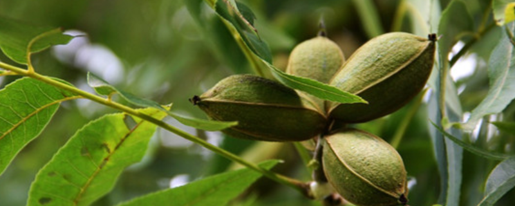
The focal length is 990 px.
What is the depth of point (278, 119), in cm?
34.6
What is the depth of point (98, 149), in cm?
38.2
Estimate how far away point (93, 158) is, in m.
0.384
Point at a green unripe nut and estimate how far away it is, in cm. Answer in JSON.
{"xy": [262, 109], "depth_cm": 34.3}
